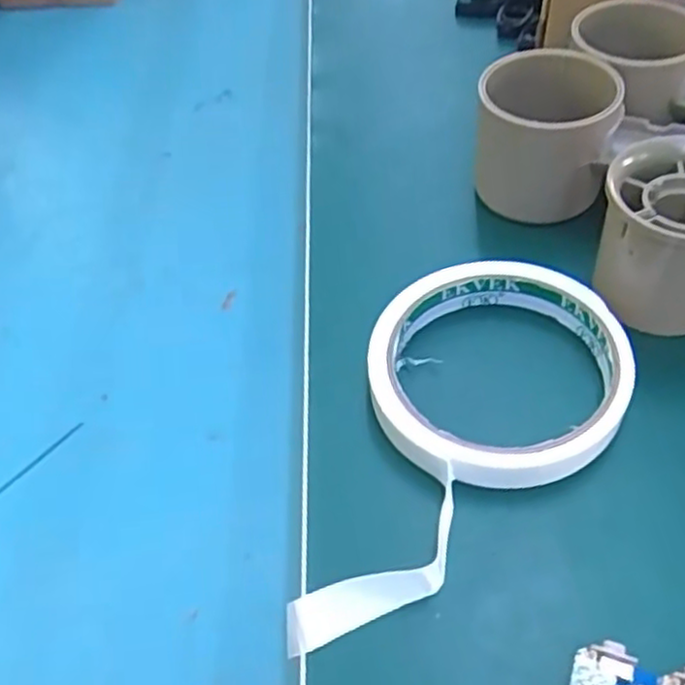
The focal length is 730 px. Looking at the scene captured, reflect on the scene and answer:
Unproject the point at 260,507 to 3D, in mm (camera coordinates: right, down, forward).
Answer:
(-115, 232, 1020)

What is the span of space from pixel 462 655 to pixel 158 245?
4.213 ft

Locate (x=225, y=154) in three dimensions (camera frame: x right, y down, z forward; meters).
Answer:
(-0.247, -0.397, 1.538)

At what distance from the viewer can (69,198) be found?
150.9cm

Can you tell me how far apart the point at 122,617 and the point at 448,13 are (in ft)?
2.636

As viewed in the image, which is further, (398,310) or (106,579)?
(106,579)

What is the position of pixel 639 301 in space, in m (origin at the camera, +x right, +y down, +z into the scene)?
(0.114, -0.016, 0.279)

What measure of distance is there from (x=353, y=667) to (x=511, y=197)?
0.205 m

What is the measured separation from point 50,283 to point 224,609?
2.766ft

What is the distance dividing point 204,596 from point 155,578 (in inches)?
2.64

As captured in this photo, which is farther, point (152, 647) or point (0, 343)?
point (0, 343)

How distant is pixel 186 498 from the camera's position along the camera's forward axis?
3.344ft

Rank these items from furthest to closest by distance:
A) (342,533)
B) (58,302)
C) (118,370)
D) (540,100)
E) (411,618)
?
(58,302)
(118,370)
(540,100)
(342,533)
(411,618)

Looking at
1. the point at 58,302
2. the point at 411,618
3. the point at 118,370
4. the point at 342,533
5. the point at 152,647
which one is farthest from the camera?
the point at 58,302

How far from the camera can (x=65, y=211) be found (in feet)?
4.912

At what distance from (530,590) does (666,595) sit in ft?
0.133

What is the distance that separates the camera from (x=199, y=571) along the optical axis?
0.947m

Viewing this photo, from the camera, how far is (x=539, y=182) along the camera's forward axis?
31.0 cm

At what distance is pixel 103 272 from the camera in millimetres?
1355

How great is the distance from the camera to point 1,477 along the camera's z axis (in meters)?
1.065

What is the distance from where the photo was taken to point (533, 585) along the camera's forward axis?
228 mm

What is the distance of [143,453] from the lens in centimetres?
107.7

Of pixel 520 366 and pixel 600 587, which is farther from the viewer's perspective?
pixel 520 366
